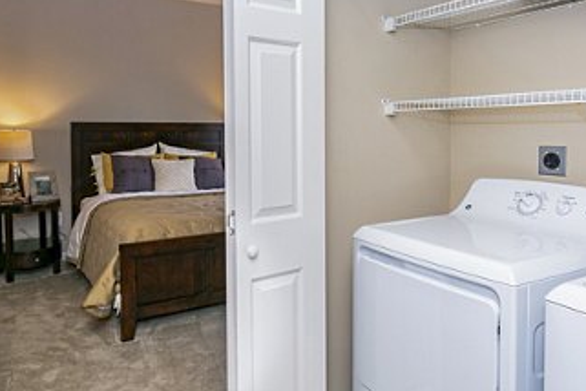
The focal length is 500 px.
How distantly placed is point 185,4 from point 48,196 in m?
2.40

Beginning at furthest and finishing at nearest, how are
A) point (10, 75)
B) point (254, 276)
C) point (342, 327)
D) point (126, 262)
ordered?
1. point (10, 75)
2. point (126, 262)
3. point (342, 327)
4. point (254, 276)

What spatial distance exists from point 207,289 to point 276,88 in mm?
2125

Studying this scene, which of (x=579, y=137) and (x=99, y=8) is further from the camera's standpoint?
(x=99, y=8)

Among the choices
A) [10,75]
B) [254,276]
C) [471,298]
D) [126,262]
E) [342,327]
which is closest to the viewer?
[471,298]

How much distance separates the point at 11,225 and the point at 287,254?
338 cm

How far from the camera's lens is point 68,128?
4.71 meters

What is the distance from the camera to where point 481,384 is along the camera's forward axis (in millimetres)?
1322

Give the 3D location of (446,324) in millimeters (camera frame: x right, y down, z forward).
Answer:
(418, 344, 1402)

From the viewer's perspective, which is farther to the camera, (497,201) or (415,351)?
(497,201)

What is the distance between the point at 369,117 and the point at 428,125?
12.4 inches

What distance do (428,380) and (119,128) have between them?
425cm

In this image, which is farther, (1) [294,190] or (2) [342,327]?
(2) [342,327]

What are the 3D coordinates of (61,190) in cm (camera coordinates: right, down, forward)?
(-217, -6, 473)

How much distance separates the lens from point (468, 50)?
207 centimetres

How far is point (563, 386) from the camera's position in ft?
3.69

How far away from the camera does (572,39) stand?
5.56 feet

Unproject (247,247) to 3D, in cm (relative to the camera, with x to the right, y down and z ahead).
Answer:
(-14, 15, 156)

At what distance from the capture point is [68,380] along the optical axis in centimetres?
260

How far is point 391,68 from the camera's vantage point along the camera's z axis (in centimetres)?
197

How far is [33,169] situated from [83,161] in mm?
423

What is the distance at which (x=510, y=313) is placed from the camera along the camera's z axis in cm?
123

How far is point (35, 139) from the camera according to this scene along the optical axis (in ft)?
15.0
